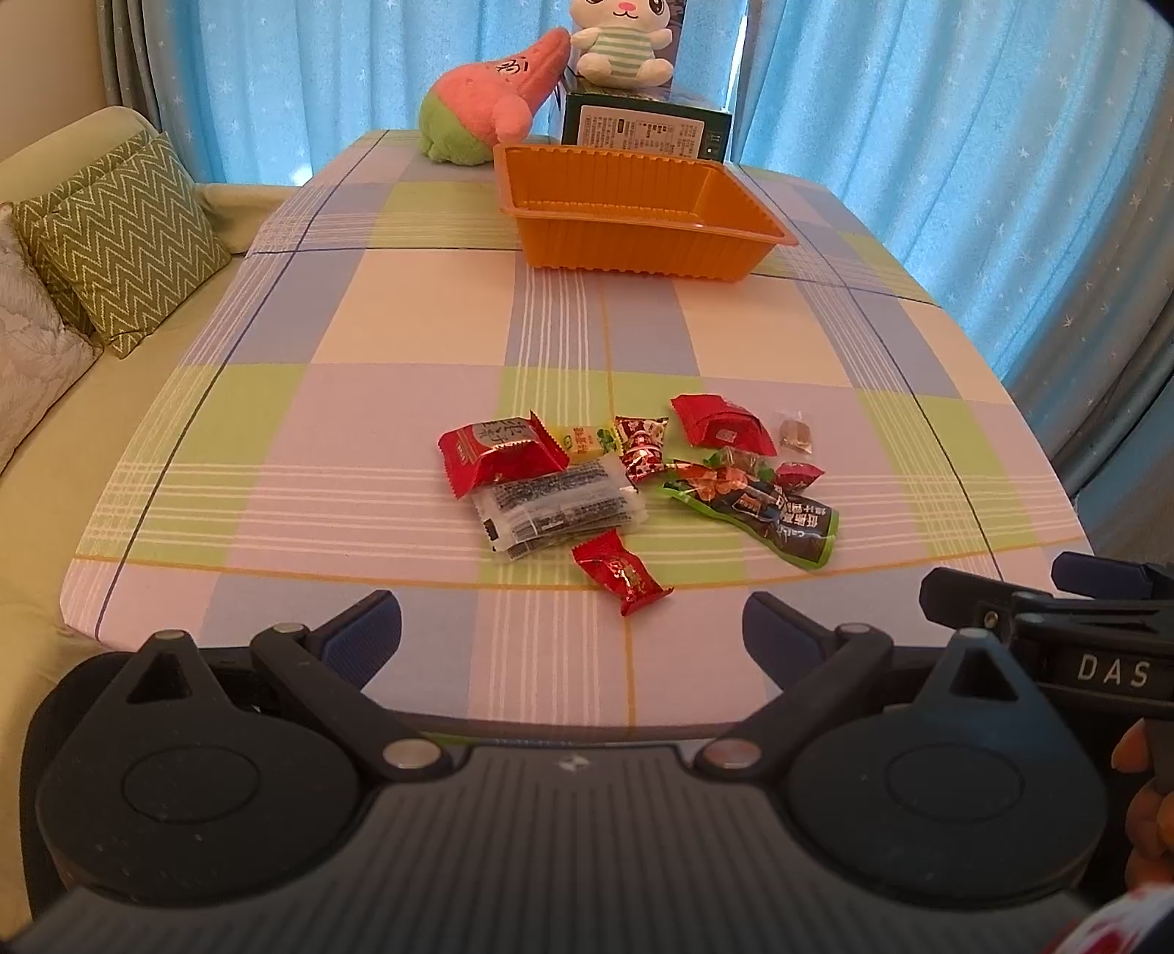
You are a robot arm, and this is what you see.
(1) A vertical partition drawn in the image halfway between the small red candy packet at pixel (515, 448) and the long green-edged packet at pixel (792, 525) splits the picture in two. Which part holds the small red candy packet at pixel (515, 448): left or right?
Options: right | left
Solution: left
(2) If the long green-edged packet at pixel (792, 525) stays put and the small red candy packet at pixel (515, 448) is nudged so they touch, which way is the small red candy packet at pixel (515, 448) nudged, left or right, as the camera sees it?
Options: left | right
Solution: right
